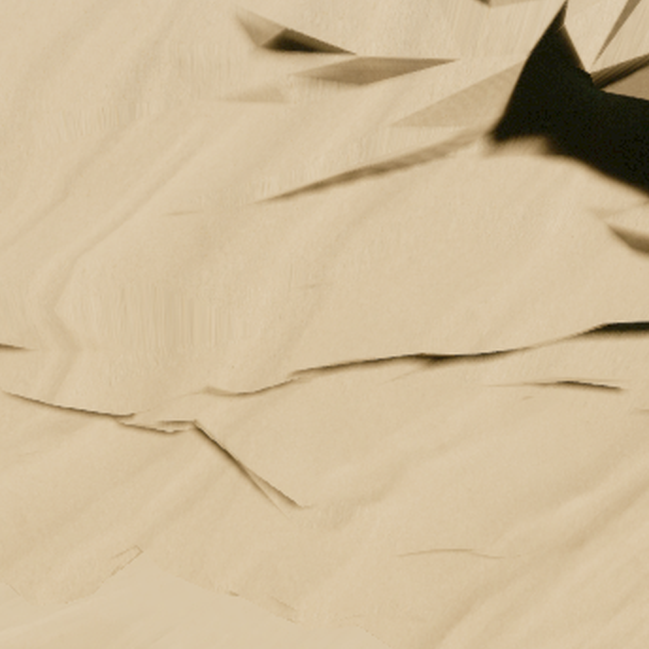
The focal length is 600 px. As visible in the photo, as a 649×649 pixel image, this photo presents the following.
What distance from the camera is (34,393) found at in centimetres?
715

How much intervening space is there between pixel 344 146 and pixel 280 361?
7.45 ft

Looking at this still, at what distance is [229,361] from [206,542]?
208 cm

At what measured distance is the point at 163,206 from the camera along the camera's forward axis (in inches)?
238

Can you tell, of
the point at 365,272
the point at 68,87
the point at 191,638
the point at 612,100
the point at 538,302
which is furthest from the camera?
the point at 191,638

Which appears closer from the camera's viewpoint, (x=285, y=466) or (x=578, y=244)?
(x=578, y=244)

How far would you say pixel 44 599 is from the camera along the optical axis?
7.06m

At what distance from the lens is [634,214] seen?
5495mm

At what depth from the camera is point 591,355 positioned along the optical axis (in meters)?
6.73

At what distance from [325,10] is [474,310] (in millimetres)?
2954

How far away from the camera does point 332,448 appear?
6592 millimetres

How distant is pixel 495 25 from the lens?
4.77 metres

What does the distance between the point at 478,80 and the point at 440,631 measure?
5810 millimetres

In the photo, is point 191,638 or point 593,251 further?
point 191,638

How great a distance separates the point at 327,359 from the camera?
612 centimetres

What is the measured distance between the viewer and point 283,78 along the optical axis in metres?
5.69

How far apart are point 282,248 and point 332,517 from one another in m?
2.92

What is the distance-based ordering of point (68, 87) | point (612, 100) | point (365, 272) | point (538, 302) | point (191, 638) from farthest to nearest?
point (191, 638), point (68, 87), point (365, 272), point (538, 302), point (612, 100)

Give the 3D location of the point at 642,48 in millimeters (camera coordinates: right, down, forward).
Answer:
(2346, -2030, 4197)

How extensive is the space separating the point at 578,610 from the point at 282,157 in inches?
243

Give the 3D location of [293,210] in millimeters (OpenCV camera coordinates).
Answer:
(-252, -1098, 5987)

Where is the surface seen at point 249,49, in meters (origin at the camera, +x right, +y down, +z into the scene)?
(-0.64, -2.54, 5.84)
